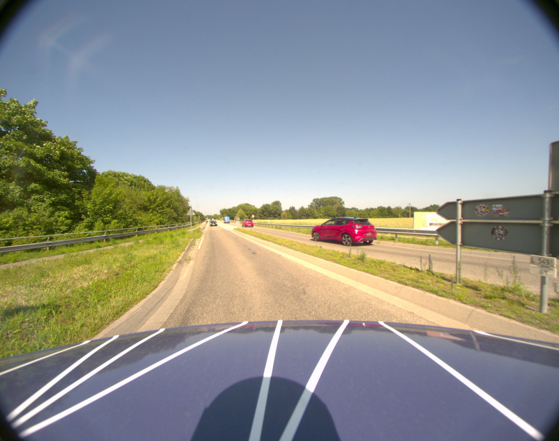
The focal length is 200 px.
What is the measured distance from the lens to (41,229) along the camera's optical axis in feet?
42.0

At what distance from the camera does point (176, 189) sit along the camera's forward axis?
50.1m

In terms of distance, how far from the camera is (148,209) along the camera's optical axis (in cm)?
2916

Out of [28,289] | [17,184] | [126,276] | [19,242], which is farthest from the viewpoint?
[17,184]

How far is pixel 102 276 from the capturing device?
5282 mm

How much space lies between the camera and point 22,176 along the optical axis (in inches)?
541

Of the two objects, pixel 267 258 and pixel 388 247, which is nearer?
pixel 267 258

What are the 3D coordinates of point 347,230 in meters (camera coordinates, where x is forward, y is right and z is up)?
(10.24, 3.47, -0.42)

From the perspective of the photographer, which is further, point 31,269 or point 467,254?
point 31,269

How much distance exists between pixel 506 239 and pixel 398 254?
603 centimetres

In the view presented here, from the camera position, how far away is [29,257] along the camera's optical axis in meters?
10.6

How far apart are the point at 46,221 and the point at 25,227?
37.9 inches

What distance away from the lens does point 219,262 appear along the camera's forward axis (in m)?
7.92

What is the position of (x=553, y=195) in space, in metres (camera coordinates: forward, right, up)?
(2.33, 3.24, 0.32)

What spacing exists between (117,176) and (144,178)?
5.07 m

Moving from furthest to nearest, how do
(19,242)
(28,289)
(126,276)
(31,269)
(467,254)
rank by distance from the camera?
(19,242)
(31,269)
(126,276)
(28,289)
(467,254)

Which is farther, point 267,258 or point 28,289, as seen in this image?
point 267,258

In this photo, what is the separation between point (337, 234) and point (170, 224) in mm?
29689

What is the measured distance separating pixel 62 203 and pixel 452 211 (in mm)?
23530

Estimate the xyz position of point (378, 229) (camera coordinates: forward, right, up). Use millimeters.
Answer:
(9143, 4540, -305)

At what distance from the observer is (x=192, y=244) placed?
12866 mm

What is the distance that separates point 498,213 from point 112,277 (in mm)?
8312

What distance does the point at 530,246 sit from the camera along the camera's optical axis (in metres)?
2.67
